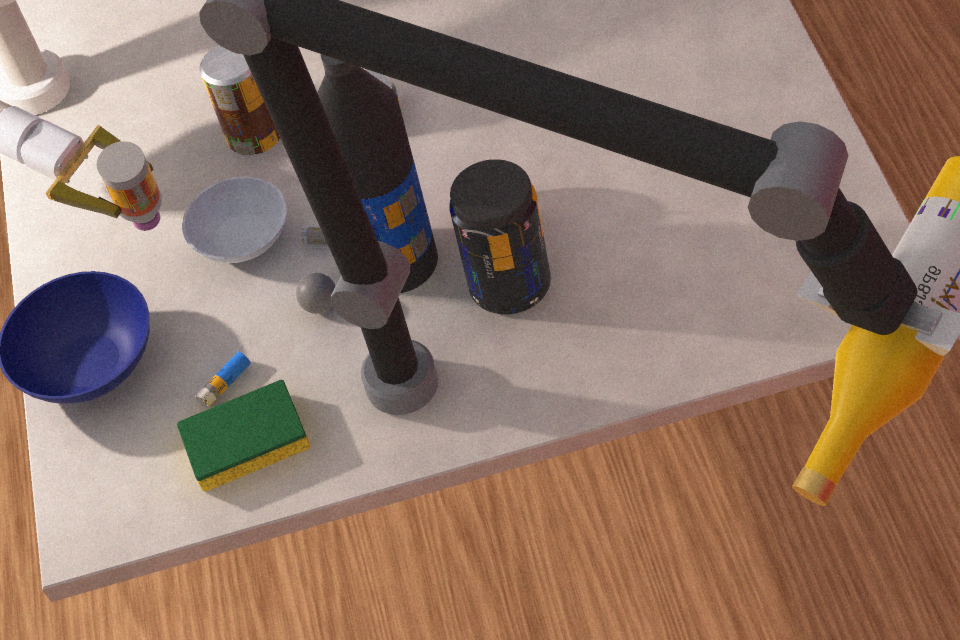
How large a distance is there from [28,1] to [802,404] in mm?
1323

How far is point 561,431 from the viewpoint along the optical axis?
166.0 cm

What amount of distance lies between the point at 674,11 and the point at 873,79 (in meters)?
1.205

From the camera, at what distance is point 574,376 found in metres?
1.696

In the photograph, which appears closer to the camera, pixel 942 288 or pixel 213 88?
pixel 942 288

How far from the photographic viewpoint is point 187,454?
5.493 ft

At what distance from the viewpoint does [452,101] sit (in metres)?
1.944

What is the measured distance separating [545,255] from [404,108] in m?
0.322

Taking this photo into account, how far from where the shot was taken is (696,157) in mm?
1193

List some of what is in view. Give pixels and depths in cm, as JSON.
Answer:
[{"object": "bottle", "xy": [897, 356], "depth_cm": 133.0}, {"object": "battery", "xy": [222, 379], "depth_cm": 173.5}]

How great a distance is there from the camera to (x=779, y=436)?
2.667m

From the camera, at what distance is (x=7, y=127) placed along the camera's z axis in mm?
1791

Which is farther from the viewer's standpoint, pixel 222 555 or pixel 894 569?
pixel 222 555

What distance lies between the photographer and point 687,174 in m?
1.207

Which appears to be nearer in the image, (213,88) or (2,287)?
(213,88)

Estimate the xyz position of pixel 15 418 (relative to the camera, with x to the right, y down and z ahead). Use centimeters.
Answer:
(-79.0, 16.8, 290.0)

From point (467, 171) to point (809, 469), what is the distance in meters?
0.503

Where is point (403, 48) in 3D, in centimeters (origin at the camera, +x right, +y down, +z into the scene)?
(-5.6, -20.0, 125.3)
